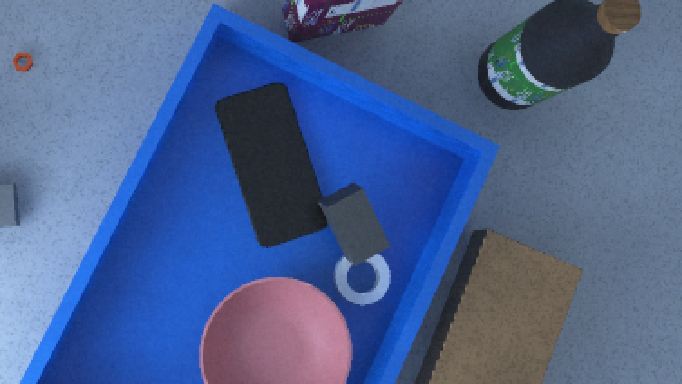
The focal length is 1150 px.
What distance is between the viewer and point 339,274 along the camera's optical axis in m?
1.112

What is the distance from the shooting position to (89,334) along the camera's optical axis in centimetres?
109.6

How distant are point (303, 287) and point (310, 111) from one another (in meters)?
0.175

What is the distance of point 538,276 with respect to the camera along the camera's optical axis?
43.43 inches

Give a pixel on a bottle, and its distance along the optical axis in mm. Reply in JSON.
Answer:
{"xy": [554, 49], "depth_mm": 962}

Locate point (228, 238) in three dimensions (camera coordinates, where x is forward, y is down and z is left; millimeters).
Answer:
(1119, 44, 107)

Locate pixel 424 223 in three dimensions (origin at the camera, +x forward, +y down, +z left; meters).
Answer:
(1.146, 0.031, -0.083)

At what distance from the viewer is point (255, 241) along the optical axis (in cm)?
112.2

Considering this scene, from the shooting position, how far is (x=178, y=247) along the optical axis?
1.112m

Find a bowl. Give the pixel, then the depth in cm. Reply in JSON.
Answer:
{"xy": [275, 354], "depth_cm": 111.5}

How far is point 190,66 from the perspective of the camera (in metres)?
1.052

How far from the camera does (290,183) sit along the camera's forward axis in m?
1.122

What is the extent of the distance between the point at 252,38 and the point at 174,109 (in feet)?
0.320

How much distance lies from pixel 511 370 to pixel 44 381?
1.424 feet

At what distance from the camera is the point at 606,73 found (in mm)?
1185
